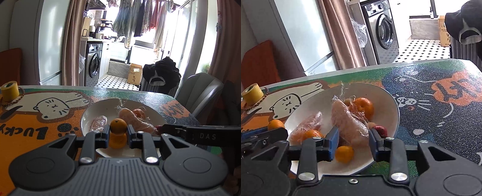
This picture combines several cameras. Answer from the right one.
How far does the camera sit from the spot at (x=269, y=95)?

Around 49.4 centimetres.

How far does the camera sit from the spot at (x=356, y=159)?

Around 19.7 centimetres.

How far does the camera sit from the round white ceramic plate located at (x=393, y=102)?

Around 23.9 centimetres.

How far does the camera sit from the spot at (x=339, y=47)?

Around 119.4 centimetres.

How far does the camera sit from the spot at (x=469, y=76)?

Around 29.1 centimetres.

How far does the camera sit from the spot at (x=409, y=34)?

Around 240.3 centimetres.

